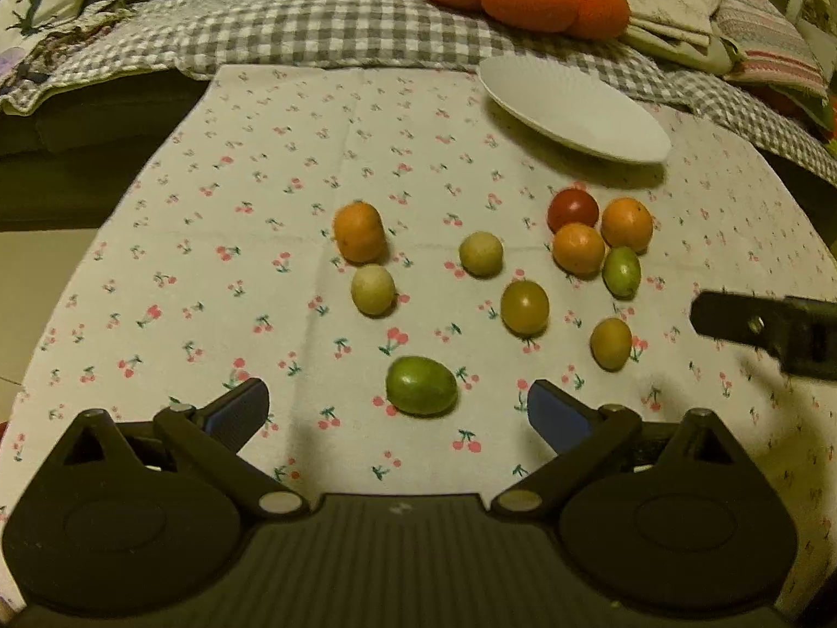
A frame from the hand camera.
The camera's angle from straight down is 35°.
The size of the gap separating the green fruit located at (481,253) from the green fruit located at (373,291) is 4.6 cm.
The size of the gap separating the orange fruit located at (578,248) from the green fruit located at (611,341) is 4.5 cm.
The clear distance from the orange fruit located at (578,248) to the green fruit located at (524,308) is 3.9 cm.
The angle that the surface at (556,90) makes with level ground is 31°.
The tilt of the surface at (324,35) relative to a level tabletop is 40°.
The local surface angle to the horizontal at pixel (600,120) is 25°.
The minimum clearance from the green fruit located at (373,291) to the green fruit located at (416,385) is 4.1 cm.
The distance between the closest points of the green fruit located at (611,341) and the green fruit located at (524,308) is 2.8 cm.
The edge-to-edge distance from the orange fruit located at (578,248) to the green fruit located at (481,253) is 3.7 cm.
